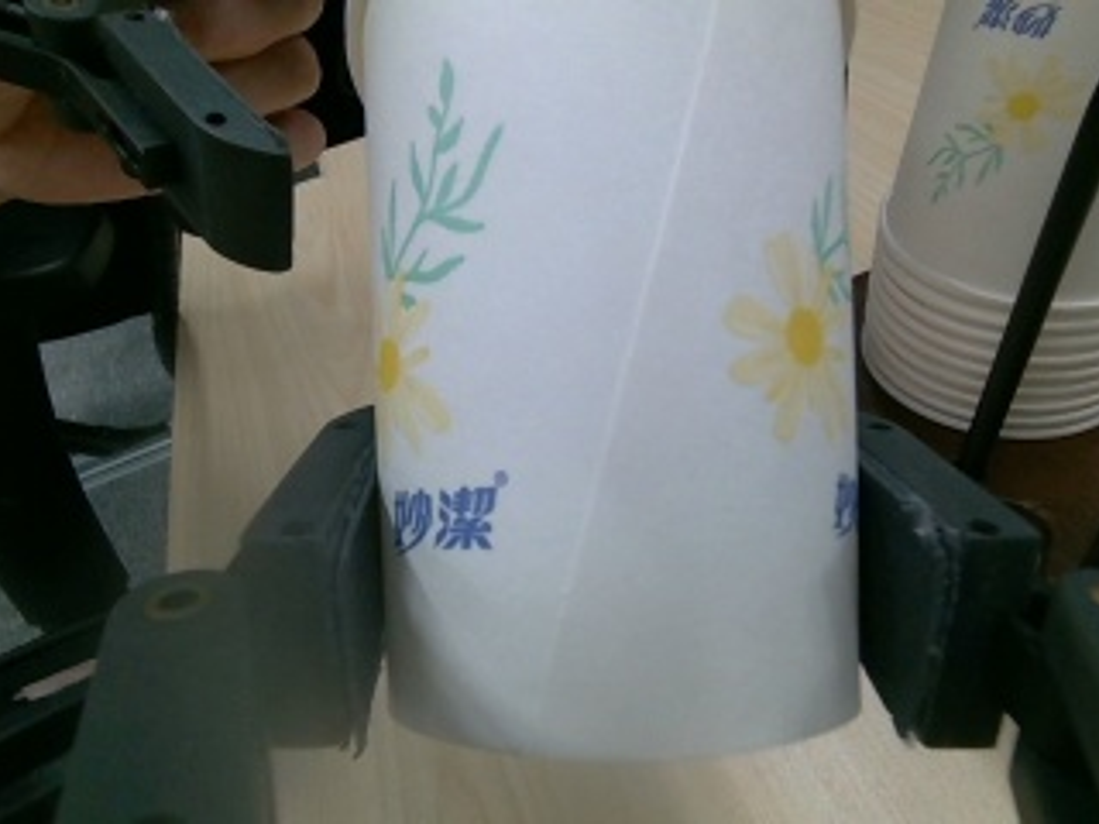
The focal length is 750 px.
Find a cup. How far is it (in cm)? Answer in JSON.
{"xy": [613, 375], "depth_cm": 5.9}
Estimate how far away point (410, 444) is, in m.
0.067
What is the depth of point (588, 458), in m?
0.060
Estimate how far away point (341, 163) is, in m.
0.438
